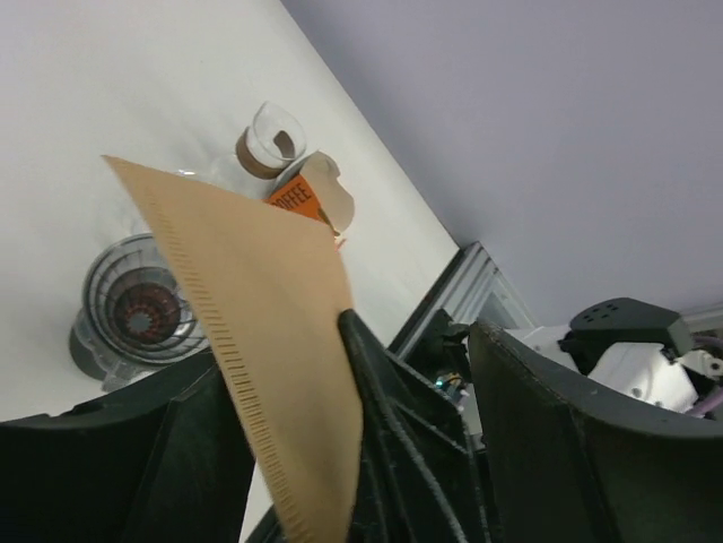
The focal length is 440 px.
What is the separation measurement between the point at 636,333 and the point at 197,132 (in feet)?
1.928

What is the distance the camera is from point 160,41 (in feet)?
2.065

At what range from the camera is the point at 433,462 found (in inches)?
6.92

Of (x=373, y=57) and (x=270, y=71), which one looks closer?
(x=270, y=71)

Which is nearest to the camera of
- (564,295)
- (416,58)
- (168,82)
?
(168,82)

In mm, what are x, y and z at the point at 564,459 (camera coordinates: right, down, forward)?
(33, 31, 72)

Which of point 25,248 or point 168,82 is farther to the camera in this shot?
point 168,82

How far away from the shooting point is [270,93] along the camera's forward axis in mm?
728

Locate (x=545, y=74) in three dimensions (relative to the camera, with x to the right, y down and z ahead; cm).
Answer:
(28.6, -31.9, 70.5)

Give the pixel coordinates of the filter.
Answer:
(254,328)

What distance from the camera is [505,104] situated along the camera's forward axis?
0.765 metres

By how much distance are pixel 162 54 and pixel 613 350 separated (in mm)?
677

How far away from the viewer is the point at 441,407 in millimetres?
198

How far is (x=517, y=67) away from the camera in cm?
71.9

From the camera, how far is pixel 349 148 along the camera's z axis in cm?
80.5

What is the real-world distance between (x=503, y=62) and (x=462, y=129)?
137 mm

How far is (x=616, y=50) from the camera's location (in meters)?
0.640

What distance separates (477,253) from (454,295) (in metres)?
0.135
